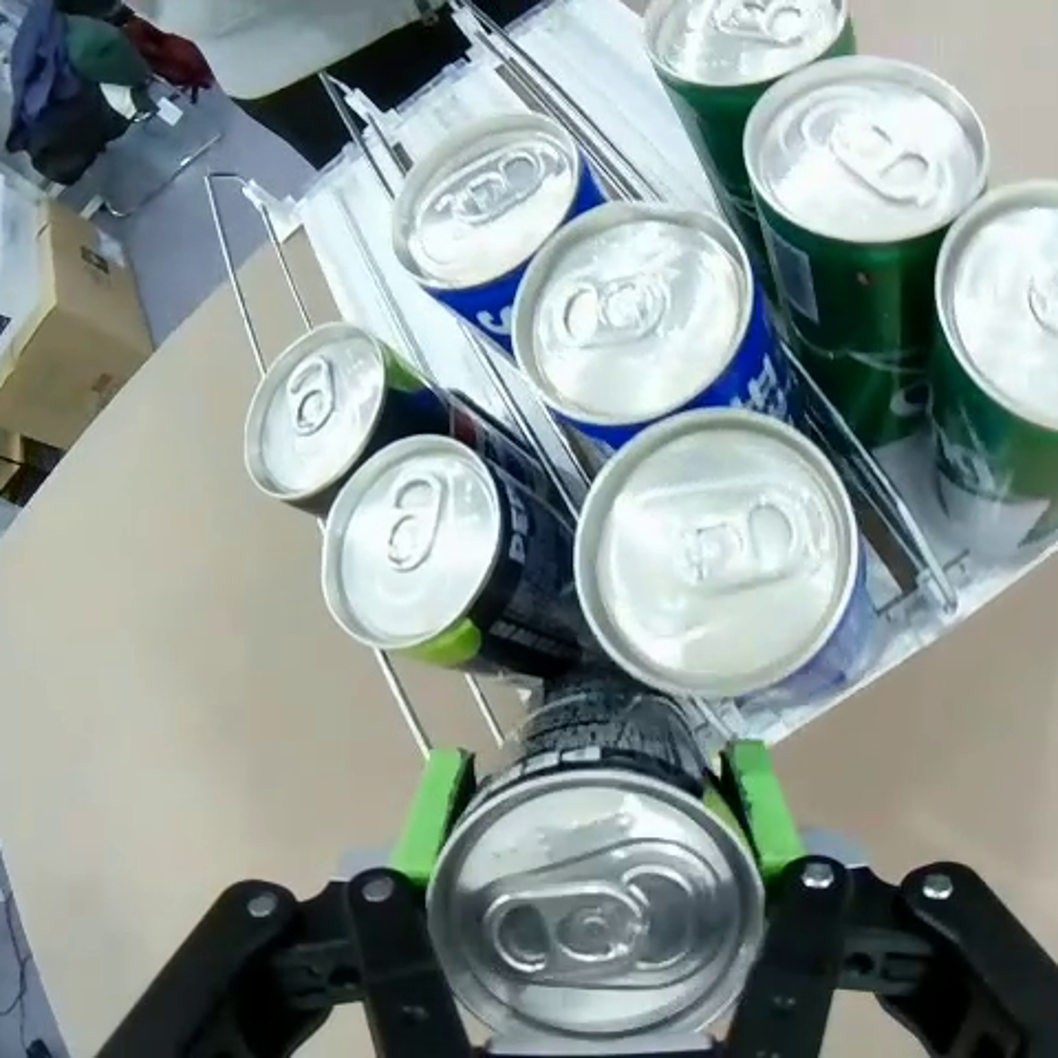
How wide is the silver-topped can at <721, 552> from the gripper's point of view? 5.2cm
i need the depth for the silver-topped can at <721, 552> 13.9cm
